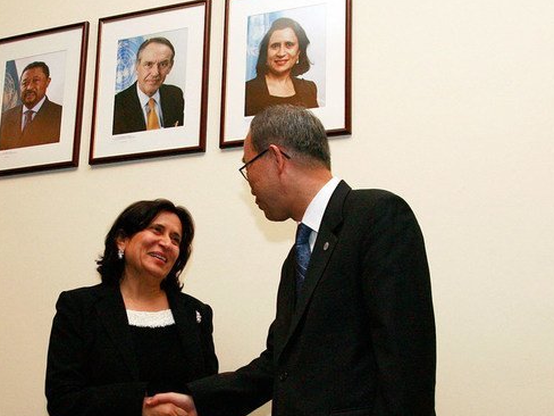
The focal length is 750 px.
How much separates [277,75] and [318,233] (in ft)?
5.13

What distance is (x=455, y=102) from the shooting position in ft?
10.9

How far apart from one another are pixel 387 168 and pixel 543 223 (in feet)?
2.20

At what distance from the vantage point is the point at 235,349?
11.2ft

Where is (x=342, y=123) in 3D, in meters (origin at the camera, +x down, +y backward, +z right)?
(-0.38, -3.41, 0.29)

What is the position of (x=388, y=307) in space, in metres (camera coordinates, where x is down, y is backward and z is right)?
(0.25, -1.90, 0.28)

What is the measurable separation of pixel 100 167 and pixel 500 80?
197 centimetres

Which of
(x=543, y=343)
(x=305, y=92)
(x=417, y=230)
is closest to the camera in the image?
(x=417, y=230)

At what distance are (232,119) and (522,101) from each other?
1295 mm

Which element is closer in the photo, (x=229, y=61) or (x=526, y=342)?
(x=526, y=342)

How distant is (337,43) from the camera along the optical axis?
11.6 feet

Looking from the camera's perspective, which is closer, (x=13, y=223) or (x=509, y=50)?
(x=509, y=50)

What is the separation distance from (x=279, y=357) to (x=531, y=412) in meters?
1.27

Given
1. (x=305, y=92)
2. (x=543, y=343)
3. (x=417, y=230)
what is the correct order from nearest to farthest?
1. (x=417, y=230)
2. (x=543, y=343)
3. (x=305, y=92)

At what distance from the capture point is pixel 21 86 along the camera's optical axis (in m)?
4.10

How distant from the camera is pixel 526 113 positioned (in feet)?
10.5

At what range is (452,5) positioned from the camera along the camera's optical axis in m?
3.43

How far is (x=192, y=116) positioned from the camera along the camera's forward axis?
3678mm

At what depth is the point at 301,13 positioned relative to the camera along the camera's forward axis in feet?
11.9

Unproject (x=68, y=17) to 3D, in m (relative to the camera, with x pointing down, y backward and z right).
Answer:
(-1.07, -4.13, -1.17)

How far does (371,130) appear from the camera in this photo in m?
3.40

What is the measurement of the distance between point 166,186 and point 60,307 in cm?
95
